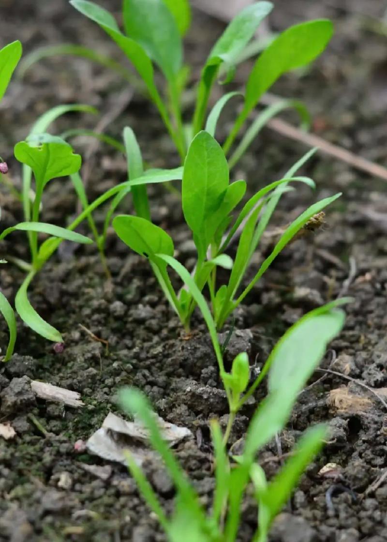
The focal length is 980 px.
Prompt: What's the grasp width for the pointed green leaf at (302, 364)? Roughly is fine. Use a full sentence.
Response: Side to side, the width of the pointed green leaf at (302, 364) is about 9 millimeters.

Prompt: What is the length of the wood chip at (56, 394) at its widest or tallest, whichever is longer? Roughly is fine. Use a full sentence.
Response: Judging from the image, the wood chip at (56, 394) is about 14 millimeters long.

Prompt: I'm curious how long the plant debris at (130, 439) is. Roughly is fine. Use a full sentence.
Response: Tip to tip, the plant debris at (130, 439) measures about 25 millimeters.

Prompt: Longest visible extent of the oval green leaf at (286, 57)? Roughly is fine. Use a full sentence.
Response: Based on the photo, the length of the oval green leaf at (286, 57) is estimated at 36 millimeters.

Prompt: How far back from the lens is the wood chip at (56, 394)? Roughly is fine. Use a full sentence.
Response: In camera coordinates, the wood chip at (56, 394) has a depth of 239 millimeters.

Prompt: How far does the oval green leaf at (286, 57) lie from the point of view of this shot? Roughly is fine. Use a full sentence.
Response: The oval green leaf at (286, 57) is at a depth of 279 millimeters.

